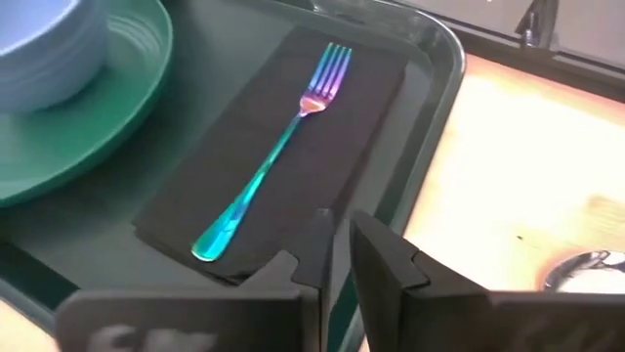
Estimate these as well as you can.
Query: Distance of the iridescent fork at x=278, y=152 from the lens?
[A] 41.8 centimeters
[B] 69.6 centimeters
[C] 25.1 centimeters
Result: C
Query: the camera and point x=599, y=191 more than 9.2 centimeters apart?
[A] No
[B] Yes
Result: B
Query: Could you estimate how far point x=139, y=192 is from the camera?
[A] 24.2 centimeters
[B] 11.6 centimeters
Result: A
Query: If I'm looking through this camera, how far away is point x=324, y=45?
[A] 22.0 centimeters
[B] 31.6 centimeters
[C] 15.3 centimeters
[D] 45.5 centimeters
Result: B
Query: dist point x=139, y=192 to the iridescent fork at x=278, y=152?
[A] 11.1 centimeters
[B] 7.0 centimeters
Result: A
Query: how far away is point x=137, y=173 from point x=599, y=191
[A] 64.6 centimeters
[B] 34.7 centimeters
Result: B
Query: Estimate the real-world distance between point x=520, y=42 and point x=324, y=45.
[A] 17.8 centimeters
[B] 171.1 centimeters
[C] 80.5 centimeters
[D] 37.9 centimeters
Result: A
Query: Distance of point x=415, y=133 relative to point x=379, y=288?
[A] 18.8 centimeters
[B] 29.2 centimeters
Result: A
